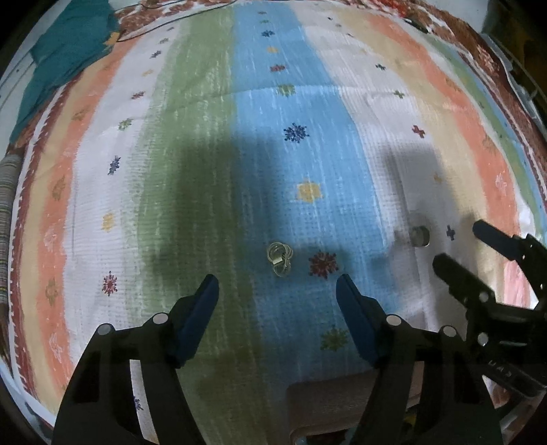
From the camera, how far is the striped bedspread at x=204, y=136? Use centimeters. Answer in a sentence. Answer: The striped bedspread at x=204, y=136 has a depth from the camera of 17.5 cm.
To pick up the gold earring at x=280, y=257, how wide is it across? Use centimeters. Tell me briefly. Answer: The gold earring at x=280, y=257 is approximately 1.7 cm in width.
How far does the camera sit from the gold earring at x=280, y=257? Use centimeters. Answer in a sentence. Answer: The gold earring at x=280, y=257 appears at a camera distance of 15.1 cm.
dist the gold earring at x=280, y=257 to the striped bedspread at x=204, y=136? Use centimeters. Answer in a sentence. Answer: The gold earring at x=280, y=257 and the striped bedspread at x=204, y=136 sit about 12.9 cm from each other.
